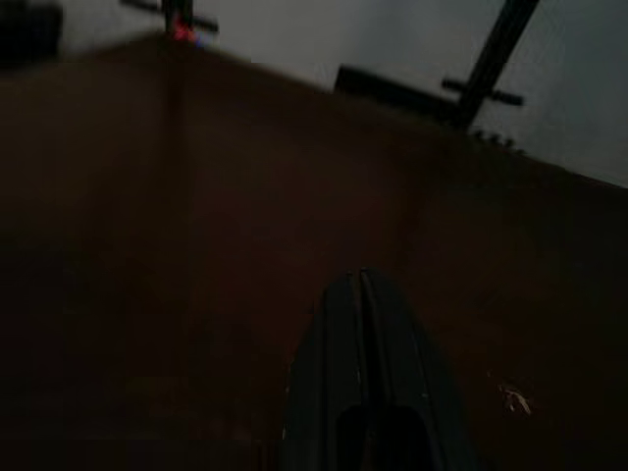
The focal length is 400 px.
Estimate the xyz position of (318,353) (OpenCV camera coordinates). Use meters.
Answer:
(0.001, 0.023, 0.075)

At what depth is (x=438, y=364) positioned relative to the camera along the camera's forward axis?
0.077 m

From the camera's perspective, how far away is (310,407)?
2.59 inches

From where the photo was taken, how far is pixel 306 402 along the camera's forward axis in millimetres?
67

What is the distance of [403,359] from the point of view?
74mm

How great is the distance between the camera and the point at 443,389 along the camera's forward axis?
0.072 m

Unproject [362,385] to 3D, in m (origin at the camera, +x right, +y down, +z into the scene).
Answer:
(0.009, 0.028, 0.071)

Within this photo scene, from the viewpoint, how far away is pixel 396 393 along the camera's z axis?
6.8 centimetres

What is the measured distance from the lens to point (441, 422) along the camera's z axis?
64 mm

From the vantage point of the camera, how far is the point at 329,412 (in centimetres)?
6.5

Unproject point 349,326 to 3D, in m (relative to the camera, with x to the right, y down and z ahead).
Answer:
(0.007, 0.019, 0.081)

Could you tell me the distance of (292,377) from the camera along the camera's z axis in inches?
3.00
